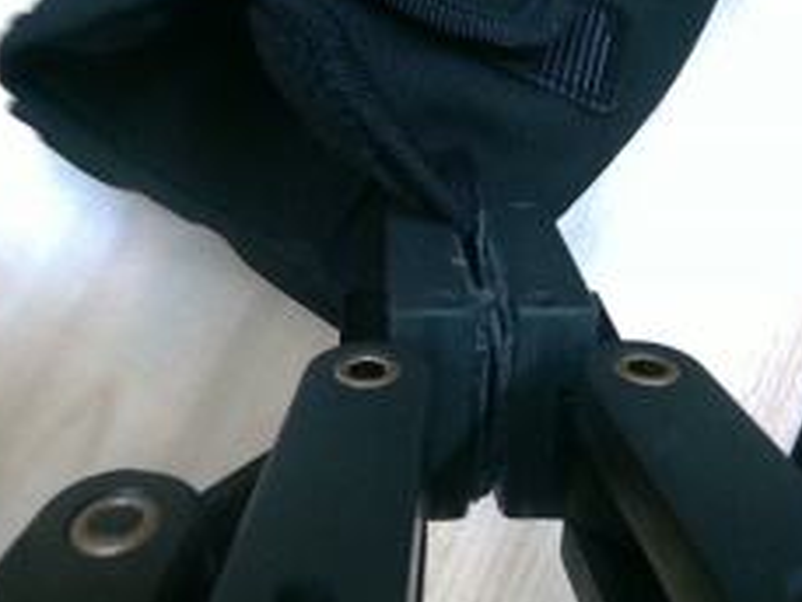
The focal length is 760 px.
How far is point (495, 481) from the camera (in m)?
0.092
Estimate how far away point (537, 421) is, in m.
0.087
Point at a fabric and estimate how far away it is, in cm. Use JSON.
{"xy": [351, 29], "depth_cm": 10.0}
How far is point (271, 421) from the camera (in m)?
0.146
